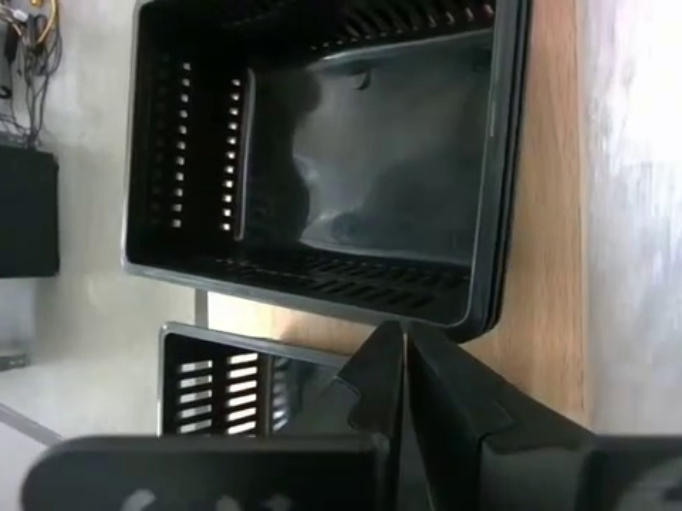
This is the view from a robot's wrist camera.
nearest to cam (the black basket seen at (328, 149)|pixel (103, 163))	The black basket seen at (328, 149)
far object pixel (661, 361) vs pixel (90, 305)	Pixel (90, 305)
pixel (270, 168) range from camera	22.5 centimeters
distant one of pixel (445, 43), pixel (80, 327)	Pixel (80, 327)
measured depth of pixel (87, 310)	199.1 centimeters
